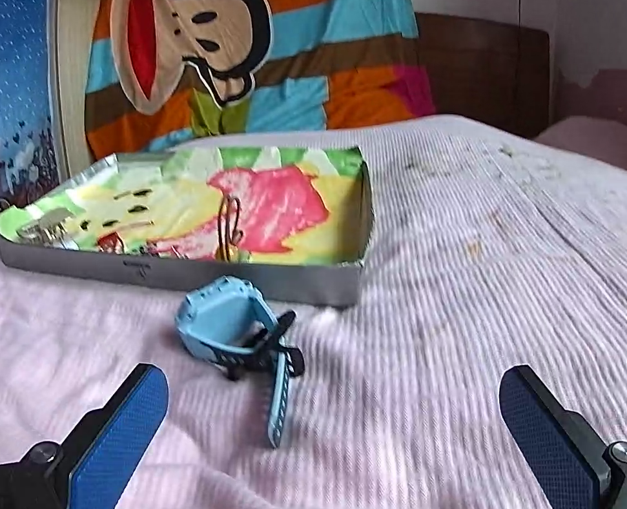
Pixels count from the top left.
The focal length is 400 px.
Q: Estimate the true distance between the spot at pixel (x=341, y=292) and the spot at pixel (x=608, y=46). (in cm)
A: About 147.9 centimetres.
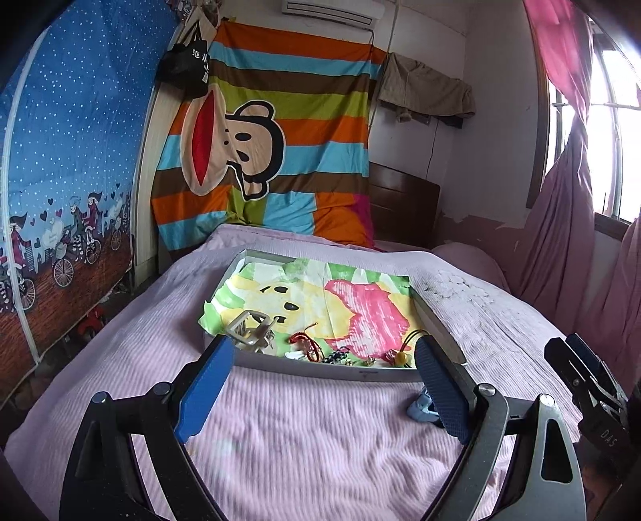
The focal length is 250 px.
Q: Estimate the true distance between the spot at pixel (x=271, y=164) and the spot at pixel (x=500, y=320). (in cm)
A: About 137.2 centimetres.
